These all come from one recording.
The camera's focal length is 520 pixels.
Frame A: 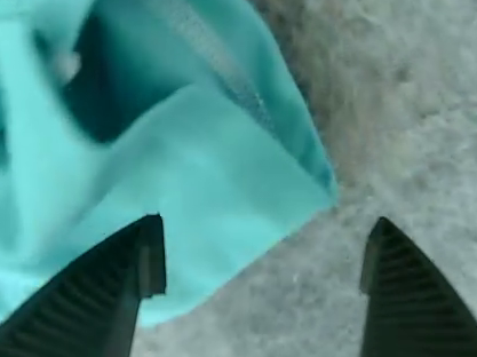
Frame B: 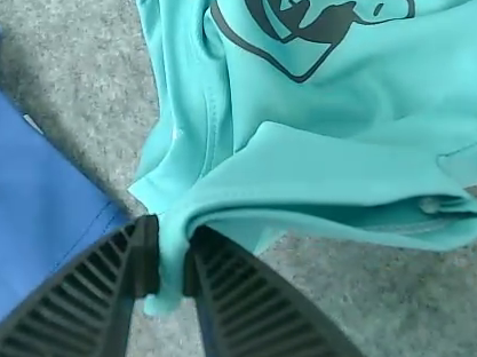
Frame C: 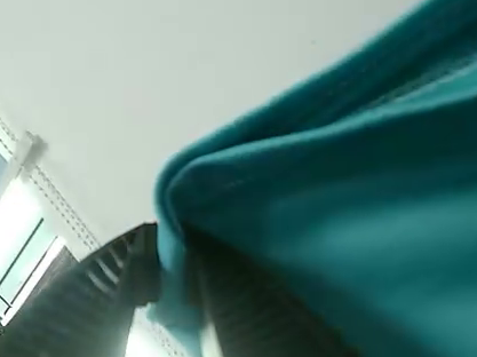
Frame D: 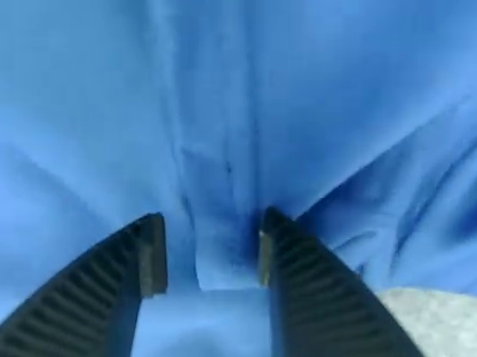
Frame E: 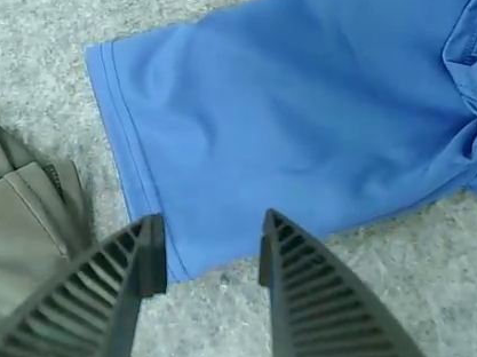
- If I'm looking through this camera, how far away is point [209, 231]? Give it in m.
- That's 0.289 m.
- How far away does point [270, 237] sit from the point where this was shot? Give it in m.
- Maybe 0.124 m.
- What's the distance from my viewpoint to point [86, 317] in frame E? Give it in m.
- Its depth is about 0.095 m.
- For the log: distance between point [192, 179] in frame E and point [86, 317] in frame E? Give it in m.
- Estimated: 0.199 m.
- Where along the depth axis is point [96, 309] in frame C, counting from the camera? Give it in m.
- Looks like 0.099 m.
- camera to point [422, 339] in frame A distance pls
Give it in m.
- Roughly 0.093 m from the viewpoint.
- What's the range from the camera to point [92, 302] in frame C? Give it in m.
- Depth: 0.100 m.
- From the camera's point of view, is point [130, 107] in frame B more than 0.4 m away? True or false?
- False
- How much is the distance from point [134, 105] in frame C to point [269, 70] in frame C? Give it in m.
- Looks like 0.145 m.
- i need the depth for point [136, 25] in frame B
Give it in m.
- Close to 0.264 m.
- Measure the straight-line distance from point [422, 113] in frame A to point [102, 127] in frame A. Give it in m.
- approx 0.086 m
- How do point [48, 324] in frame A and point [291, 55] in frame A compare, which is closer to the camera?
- Should be point [48, 324] in frame A.
